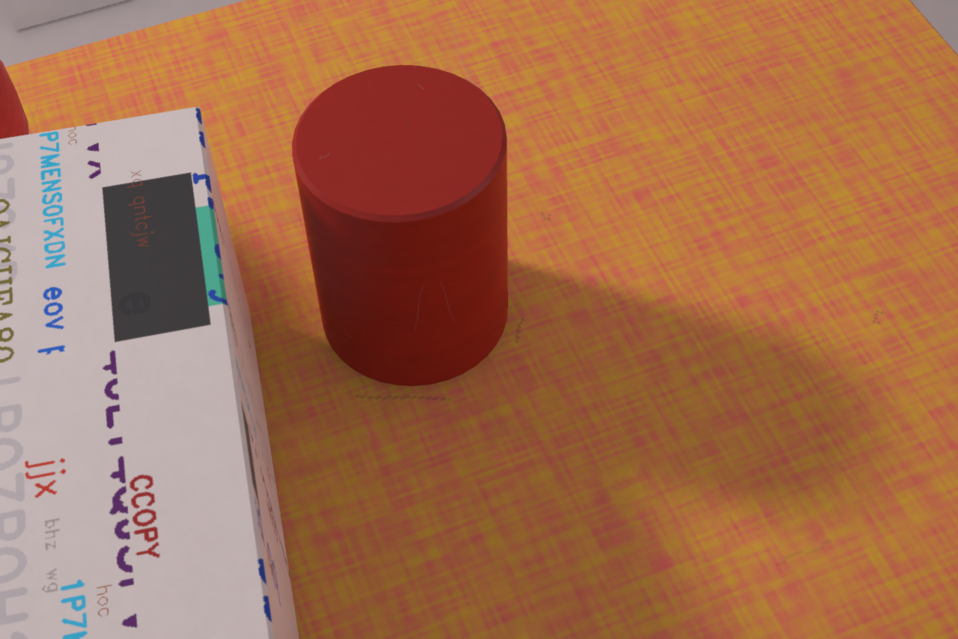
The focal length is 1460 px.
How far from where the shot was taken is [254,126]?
1.296ft

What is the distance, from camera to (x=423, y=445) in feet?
1.09

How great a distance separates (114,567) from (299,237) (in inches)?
5.84

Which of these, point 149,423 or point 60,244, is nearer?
point 149,423

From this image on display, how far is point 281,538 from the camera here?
31.0 centimetres

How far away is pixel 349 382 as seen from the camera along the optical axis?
34.5 centimetres

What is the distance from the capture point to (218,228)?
0.935 ft

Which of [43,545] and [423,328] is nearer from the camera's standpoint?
[43,545]

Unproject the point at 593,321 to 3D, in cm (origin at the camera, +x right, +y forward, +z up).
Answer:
(2.8, 35.4, 0.0)

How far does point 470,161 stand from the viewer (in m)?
0.30

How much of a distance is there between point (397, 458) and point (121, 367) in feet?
0.29

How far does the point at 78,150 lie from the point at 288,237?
86 millimetres

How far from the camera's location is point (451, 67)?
16.03 inches

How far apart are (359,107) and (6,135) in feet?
0.27

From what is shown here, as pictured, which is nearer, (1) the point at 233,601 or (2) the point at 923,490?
(1) the point at 233,601

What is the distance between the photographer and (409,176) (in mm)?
301

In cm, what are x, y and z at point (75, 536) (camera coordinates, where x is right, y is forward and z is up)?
(-6.6, 24.0, -3.6)

